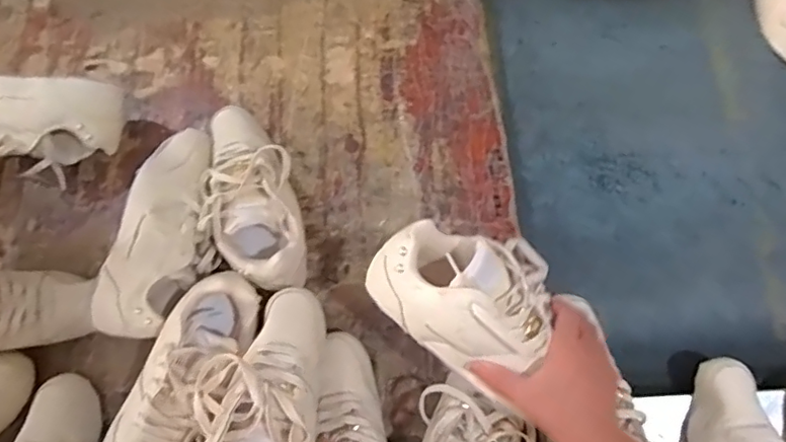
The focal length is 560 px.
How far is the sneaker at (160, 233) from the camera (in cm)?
67.2
